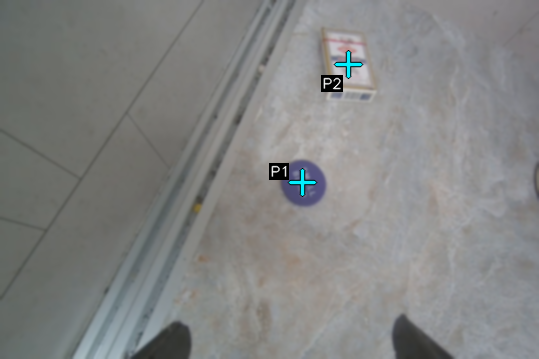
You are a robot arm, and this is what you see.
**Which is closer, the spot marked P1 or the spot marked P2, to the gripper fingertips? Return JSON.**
{"estimate": "spot marked P1"}

